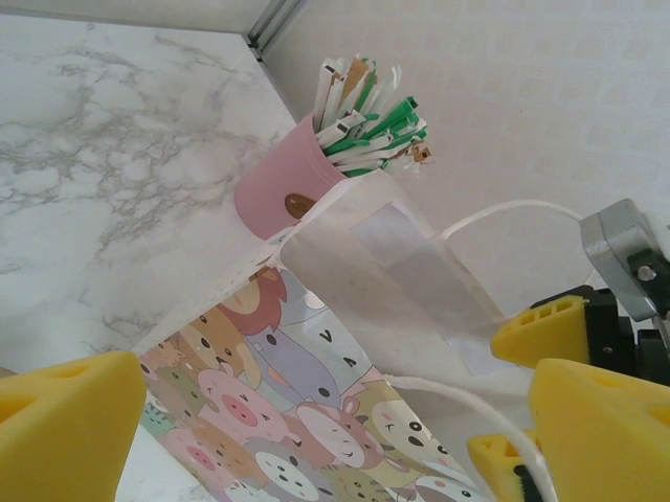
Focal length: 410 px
Prompt: Tell me how far it is between the point at 519,185 and the point at 70,194.
Options: 120 cm | 26 cm | 56 cm
Response: 56 cm

Prompt: Which of these is closer to the viewer: the point at 377,159 or the point at 519,185?
Options: the point at 377,159 | the point at 519,185
Response: the point at 377,159

Prompt: Let me know the depth of the point at 70,194.
Options: 39 cm | 19 cm
Response: 39 cm

Prompt: Depth reading at the point at 247,137?
Options: 58 cm | 27 cm
Response: 58 cm

Prompt: Along the camera's viewing axis, how much farther is the point at 478,31 than the point at 69,204?
Options: 9 cm | 17 cm
Response: 17 cm

Prompt: Where along the depth axis is the point at 551,487, counting from the camera?
Options: 11 cm | 15 cm | 8 cm
Response: 15 cm

Prompt: What's the distance between the point at 377,159 and the point at 247,137?
Options: 27 cm | 13 cm
Response: 27 cm

